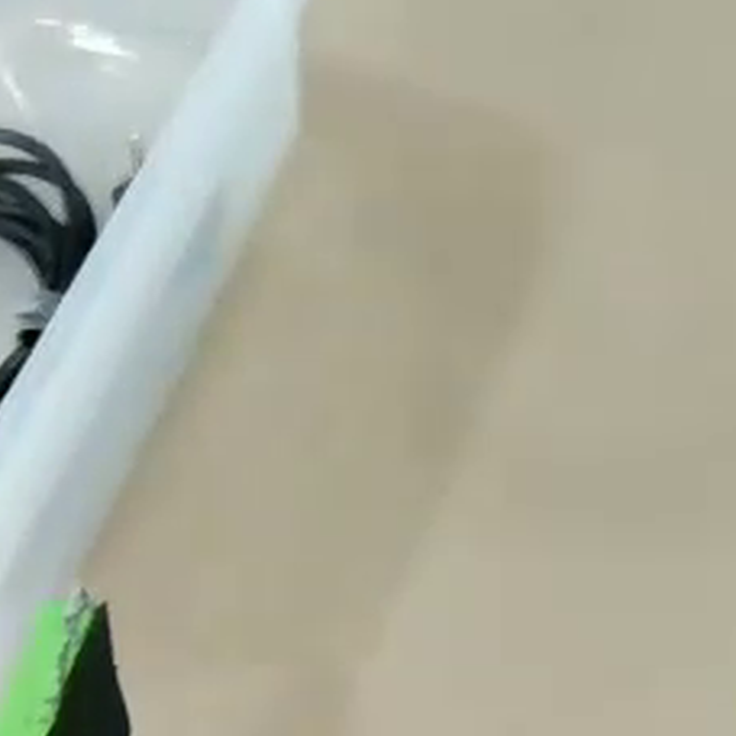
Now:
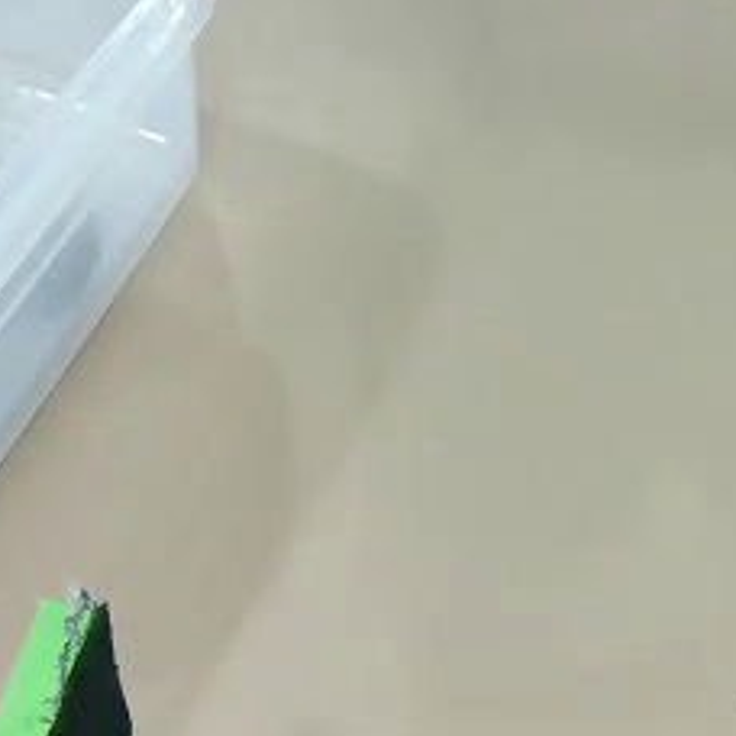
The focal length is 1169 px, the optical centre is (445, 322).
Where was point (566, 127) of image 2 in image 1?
[658, 49]
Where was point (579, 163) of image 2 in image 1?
[675, 85]
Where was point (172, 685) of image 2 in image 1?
[343, 637]
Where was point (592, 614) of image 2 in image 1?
[731, 535]
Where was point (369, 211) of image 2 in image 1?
[476, 148]
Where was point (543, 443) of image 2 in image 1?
[671, 372]
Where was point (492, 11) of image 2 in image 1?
out of view
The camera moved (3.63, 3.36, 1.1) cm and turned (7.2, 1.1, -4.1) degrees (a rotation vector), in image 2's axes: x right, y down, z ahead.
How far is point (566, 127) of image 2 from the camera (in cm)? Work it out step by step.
Same point in image 1: (658, 49)
Lens distortion: too large to triangulate
Estimated depth ≈ 48.2 cm
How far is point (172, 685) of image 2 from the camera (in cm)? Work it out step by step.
Same point in image 1: (343, 637)
Lens distortion: too large to triangulate
Estimated depth ≈ 35.2 cm
